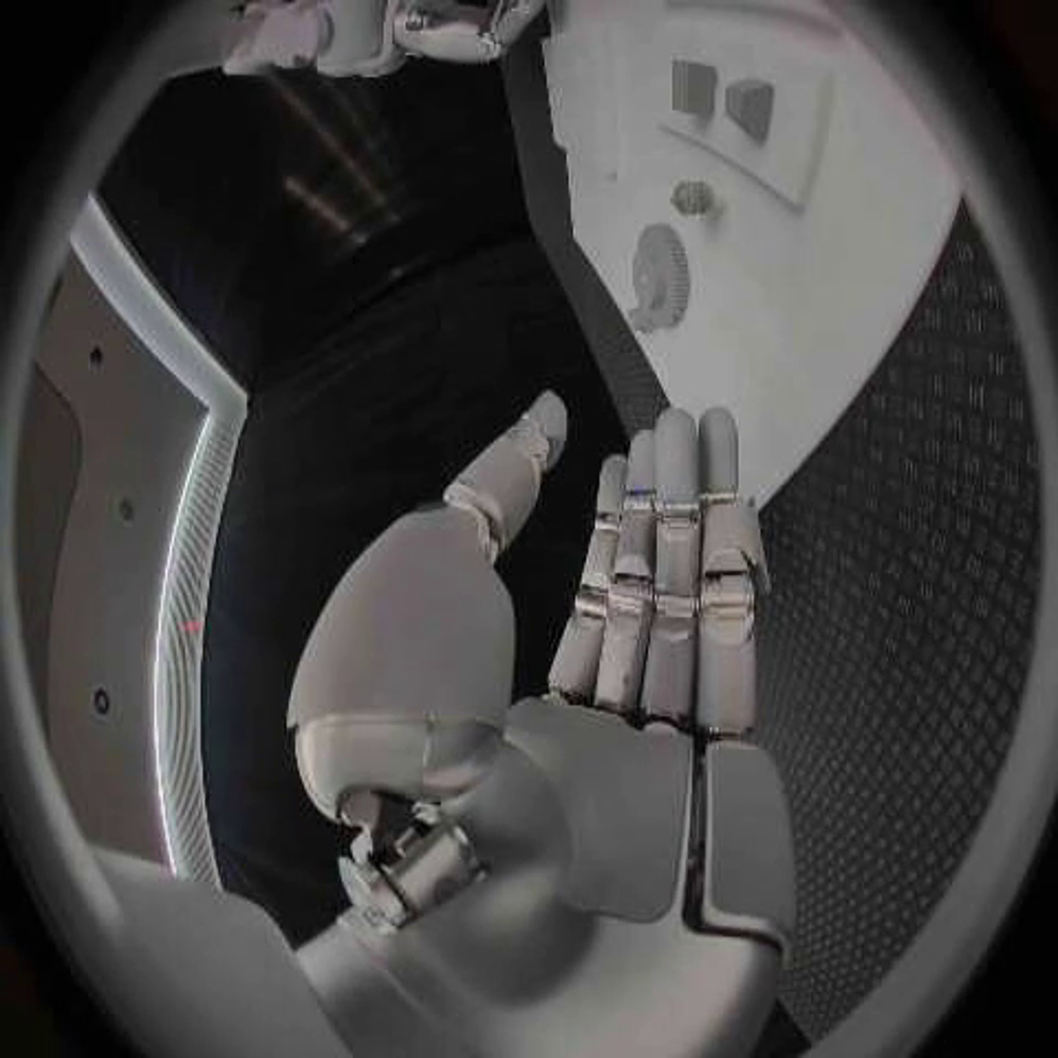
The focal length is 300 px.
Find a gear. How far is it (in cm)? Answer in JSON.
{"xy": [660, 270], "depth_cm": 16.1}
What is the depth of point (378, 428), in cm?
92.2
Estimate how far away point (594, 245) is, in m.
0.290
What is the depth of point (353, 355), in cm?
103.9
